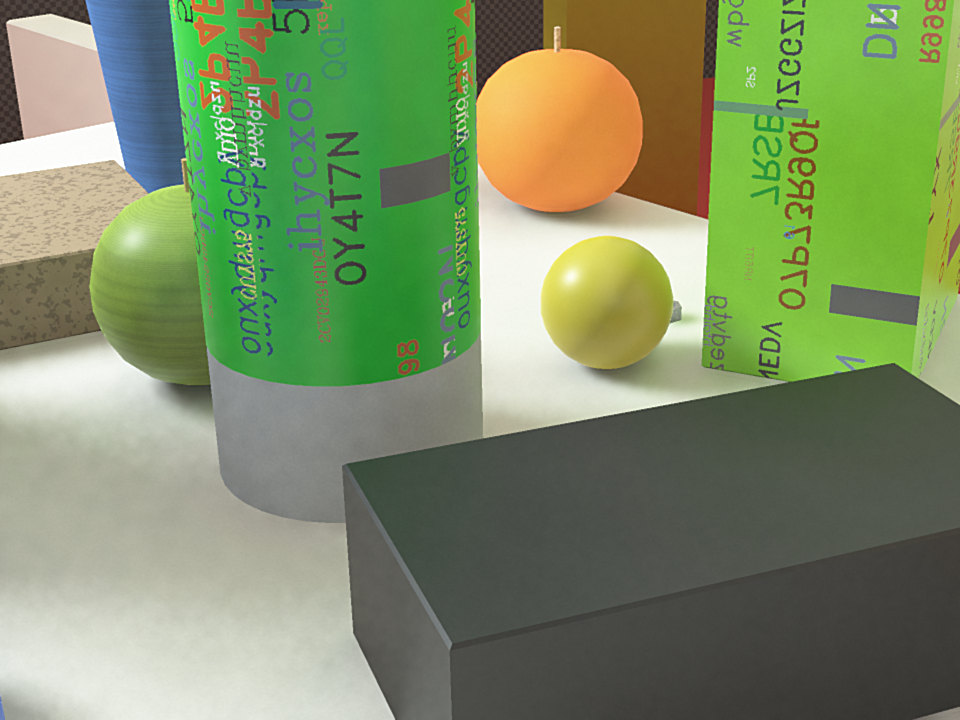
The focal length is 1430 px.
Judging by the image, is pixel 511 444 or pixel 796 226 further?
pixel 796 226

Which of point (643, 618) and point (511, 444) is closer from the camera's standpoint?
point (643, 618)

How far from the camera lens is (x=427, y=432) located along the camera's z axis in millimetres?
376

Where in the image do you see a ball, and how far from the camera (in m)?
(606, 302), 0.438 m

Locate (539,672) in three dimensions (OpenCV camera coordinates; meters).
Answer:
(0.011, 0.057, 0.258)

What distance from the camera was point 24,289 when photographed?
48.3 centimetres

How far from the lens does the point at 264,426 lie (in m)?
0.372

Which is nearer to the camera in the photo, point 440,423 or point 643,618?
point 643,618

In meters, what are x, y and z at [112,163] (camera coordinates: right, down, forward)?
(-0.151, -0.081, 0.585)

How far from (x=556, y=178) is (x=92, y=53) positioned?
151.1 centimetres

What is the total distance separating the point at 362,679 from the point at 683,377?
7.09 inches

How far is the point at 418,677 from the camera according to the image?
0.902ft

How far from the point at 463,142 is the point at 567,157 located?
222mm

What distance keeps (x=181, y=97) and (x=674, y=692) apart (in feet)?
0.625

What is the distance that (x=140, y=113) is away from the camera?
59.7 cm

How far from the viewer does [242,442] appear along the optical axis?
0.379 meters

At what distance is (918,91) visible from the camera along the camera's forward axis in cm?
40.0

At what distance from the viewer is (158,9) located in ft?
1.883
